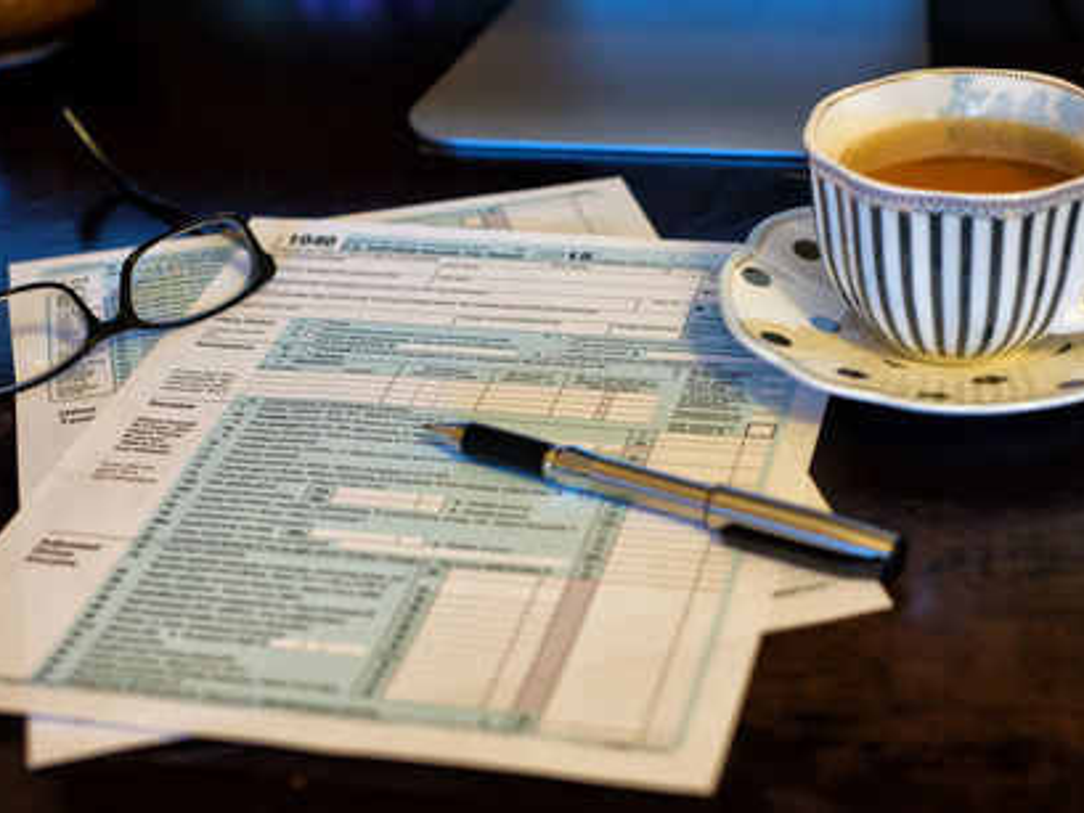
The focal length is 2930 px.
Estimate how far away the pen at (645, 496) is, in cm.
85.9
